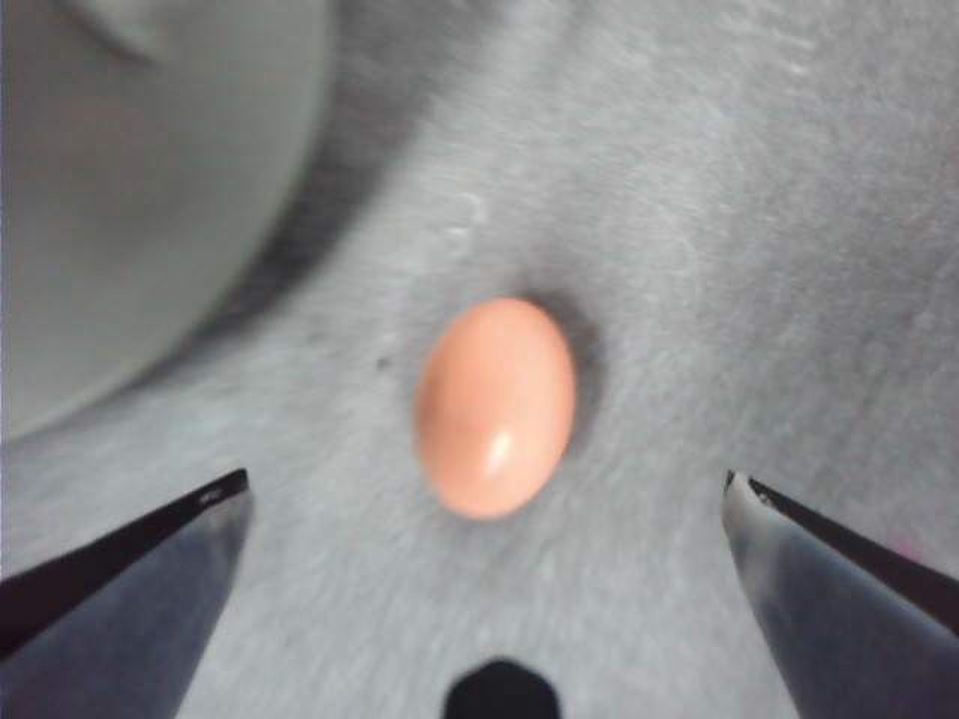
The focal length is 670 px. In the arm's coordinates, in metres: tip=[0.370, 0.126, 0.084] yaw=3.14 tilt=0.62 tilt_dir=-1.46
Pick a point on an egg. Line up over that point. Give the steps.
Egg: at (498, 381)
Where the gripper would land: (502, 497)
Gap right in the picture ≈ -0.001 m
Gap up in the picture ≈ 0.029 m
Picture right, in the arm's axes = (cos(yaw), sin(yaw)) = (cos(3.14), sin(3.14)) = (-1.000, 0.002)
Picture up, in the arm's axes = (-sin(yaw), cos(yaw)) = (-0.002, -1.000)
Move = gap right × picture right + gap up × picture up = -0.001 × (-1.000, 0.002) + 0.029 × (-0.002, -1.000) = (0.001, -0.029) m
Target = tip + move = (0.370, 0.126) + (0.001, -0.029) = (0.371, 0.097) m
Distance to move = √(0.001² + (-0.029)²) = 0.029 m
Lined up to begin with (within 0.02 m)? 0.029 ≥ 0.02, so no
